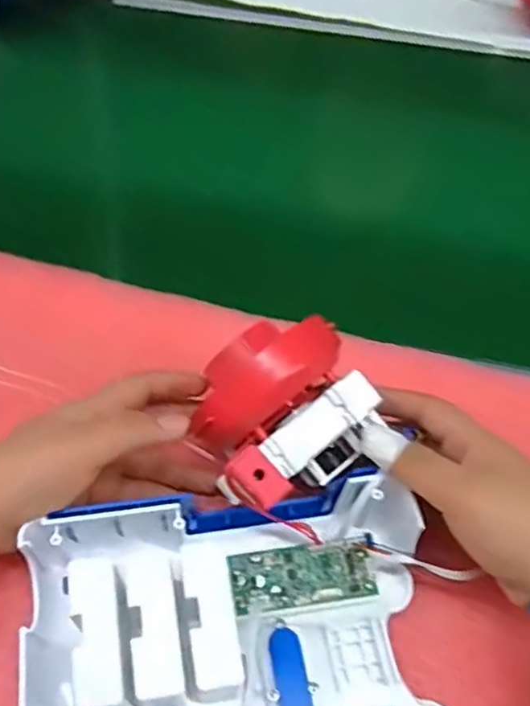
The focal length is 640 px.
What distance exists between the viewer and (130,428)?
0.954ft

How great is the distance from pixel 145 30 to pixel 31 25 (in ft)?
0.52

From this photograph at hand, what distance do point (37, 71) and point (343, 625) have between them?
2.247ft

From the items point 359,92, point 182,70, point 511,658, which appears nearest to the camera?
point 511,658

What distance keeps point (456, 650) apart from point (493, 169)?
815 millimetres

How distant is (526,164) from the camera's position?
3.184 ft

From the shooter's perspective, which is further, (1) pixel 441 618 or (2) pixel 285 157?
(2) pixel 285 157

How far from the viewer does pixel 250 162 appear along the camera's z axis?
97.0 centimetres

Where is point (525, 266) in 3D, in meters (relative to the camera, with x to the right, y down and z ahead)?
(0.381, -0.124, 0.998)

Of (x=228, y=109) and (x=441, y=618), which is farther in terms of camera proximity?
(x=228, y=109)

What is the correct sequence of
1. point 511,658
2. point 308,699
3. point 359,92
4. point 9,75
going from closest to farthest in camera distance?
point 308,699
point 511,658
point 9,75
point 359,92

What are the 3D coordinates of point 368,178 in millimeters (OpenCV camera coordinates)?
(154, -262, 1013)

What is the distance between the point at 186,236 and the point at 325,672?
0.77 meters

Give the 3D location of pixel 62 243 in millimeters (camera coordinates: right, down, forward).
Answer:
(-272, -146, 856)

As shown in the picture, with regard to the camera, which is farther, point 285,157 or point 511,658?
point 285,157

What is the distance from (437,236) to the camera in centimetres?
102.6

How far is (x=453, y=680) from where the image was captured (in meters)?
0.31

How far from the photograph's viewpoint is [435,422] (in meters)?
0.33

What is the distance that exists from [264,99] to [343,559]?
0.77 metres

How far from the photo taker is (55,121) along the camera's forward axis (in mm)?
779

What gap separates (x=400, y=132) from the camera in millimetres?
988

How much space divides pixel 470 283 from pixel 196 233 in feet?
1.40

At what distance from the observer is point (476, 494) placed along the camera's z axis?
0.969 ft
